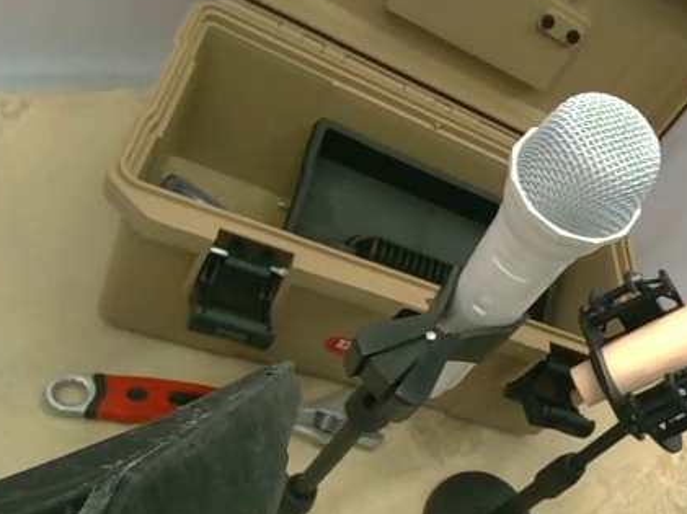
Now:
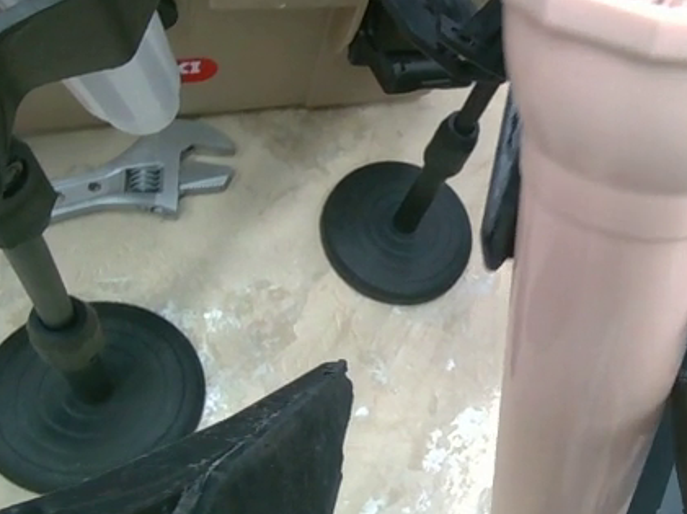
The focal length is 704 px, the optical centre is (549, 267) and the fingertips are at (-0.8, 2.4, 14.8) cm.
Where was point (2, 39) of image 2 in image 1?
[462, 340]
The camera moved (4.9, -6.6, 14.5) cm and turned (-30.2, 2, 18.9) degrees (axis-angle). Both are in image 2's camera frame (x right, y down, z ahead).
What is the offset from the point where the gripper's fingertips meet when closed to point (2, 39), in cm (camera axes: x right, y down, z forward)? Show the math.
Same point in image 1: (462, 340)
Lens distortion: small
With the camera's turn undone = (462, 340) rotated by (30.2, -2, -18.9) degrees = (394, -11)
Disparity in x = 394 - 2 = 392 px
Pixels from centre = 394 - 549 = -155 px
Depth = (focal length × move right - pixels from centre × move ahead) / disparity = (704 × 4.9 - (-155) × 14.5) / 392 = (3449.6 - (-2247.5)) / 392 = 5697.1 / 392 = 14.5 cm
Right of the camera ≈ -11.5 cm
Down from the camera ≈ -4.8 cm
Offset = (right, down, depth) - fingertips = (-11.5, -4.8, 14.5) - (-0.8, 2.4, 14.8) = (-10.7, -7.2, -0.3) cm
Is that point where the fingertips would close? no
